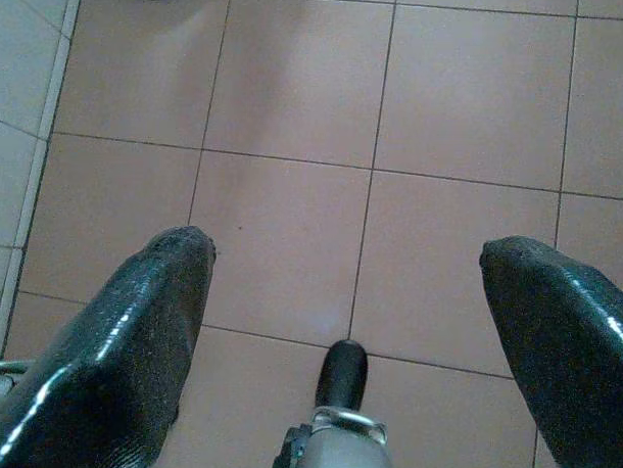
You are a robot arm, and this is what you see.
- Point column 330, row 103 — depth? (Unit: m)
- 0.703 m
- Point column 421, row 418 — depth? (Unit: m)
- 0.640 m
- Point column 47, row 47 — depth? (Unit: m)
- 0.757 m
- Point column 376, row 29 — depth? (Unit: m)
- 0.709 m
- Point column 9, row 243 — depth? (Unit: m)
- 0.723 m
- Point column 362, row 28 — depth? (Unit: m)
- 0.711 m
